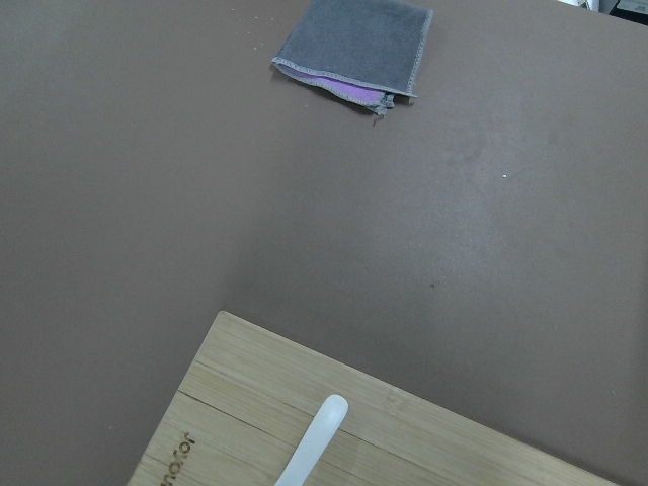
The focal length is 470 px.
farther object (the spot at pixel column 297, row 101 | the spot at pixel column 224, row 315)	the spot at pixel column 297, row 101
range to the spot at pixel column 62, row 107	43 cm
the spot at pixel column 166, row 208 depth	40 cm
